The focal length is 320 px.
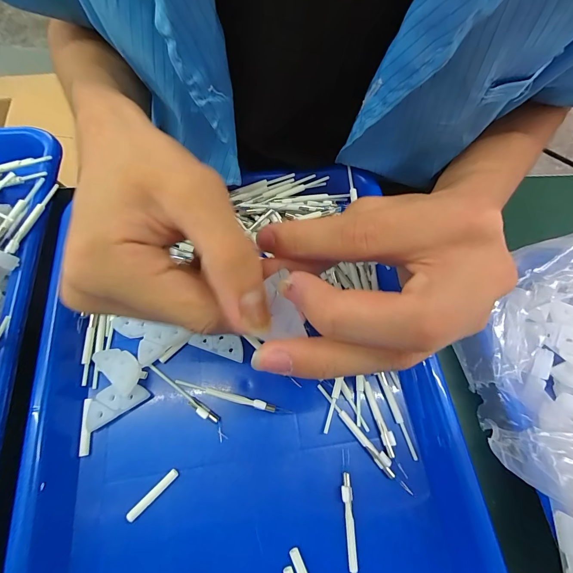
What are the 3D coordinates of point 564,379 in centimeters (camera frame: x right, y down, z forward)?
(18.7, 6.2, 21.4)

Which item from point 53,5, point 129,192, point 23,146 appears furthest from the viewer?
point 23,146

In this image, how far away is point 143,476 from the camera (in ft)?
0.65

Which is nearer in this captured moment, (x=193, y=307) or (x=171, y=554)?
(x=193, y=307)

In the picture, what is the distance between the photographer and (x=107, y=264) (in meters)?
0.11

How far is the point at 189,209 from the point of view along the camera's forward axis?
0.386 ft

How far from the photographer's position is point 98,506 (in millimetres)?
189

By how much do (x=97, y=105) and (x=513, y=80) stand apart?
8.93 inches

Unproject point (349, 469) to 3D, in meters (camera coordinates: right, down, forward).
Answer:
(0.039, 0.114, 0.198)

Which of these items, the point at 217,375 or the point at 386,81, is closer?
the point at 386,81

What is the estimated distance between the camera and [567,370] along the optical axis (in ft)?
0.70

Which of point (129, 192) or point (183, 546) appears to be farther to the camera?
point (183, 546)

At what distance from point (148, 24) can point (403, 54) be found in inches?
5.34

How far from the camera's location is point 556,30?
0.509 feet

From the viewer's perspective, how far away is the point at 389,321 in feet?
0.32

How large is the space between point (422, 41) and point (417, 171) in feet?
0.36

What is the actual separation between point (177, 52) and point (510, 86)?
0.19m

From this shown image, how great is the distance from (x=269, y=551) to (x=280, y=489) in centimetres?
3.1

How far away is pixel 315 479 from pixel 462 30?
24.5 cm

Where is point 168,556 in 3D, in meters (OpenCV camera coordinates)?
(-0.067, 0.152, 0.179)

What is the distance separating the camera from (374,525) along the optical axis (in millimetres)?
190

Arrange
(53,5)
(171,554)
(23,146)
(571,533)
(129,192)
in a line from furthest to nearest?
1. (23,146)
2. (53,5)
3. (171,554)
4. (571,533)
5. (129,192)

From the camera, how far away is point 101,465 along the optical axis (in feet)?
0.65
